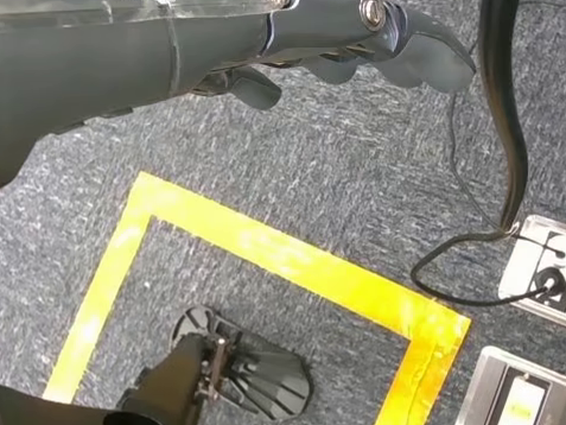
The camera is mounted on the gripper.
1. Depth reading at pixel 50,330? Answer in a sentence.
The scene depth at pixel 50,330 is 94.1 centimeters.
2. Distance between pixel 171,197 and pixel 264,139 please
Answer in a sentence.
The real-world distance between pixel 171,197 and pixel 264,139 is approximately 18.9 centimeters.
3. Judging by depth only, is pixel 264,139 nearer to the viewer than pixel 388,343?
no
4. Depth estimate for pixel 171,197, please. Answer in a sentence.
The range from the camera to pixel 171,197 is 87.1 centimeters.
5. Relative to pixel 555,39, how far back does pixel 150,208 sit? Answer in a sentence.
Depth-wise, pixel 150,208 exceeds pixel 555,39 by 25.0 centimeters.
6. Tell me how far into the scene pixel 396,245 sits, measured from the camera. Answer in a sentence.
The z-distance from the camera to pixel 396,245 is 68.6 centimeters.
